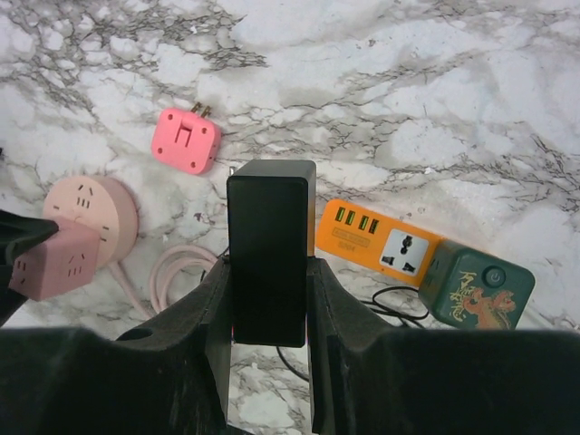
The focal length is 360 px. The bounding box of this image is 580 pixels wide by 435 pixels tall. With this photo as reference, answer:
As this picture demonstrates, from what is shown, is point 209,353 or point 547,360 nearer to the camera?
point 547,360

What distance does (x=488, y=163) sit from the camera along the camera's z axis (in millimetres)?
324

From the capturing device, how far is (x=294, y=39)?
0.35m

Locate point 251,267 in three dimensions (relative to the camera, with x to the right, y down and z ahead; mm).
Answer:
(-15, 18, 133)

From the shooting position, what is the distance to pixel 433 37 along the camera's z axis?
1.078 feet

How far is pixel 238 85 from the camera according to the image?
1.199 ft

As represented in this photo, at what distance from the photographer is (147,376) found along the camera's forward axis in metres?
0.05

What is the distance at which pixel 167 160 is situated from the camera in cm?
36.6

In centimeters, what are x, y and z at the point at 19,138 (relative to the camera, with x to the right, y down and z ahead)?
(-32.6, -9.8, 41.9)

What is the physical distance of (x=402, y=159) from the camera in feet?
1.11

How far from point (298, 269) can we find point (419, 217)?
9.34 inches

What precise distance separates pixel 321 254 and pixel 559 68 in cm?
27.0

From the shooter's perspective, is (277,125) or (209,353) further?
(277,125)

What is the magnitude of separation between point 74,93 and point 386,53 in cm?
34.6

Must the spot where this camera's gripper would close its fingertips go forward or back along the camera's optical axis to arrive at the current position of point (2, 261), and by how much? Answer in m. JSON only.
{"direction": "forward", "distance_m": 0.082}

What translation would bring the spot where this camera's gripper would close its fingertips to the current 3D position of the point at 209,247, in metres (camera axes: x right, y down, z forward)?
(-0.082, 0.010, 0.229)

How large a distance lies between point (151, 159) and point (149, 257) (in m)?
0.11

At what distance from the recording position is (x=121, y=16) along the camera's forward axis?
15.26 inches

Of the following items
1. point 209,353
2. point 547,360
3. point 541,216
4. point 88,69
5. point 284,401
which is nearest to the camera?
point 547,360

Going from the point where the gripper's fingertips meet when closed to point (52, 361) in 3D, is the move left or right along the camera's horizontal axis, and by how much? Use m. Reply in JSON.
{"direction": "left", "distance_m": 0.018}

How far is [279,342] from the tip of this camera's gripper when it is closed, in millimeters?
30

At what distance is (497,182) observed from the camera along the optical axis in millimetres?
323

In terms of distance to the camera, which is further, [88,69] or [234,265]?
[88,69]

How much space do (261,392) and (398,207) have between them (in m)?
0.24

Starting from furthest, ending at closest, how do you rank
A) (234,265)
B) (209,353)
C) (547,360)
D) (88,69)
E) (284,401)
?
1. (88,69)
2. (284,401)
3. (234,265)
4. (209,353)
5. (547,360)

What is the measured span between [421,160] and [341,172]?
0.08 meters

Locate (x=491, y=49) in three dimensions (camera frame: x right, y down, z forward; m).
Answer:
(0.181, -0.155, 0.319)
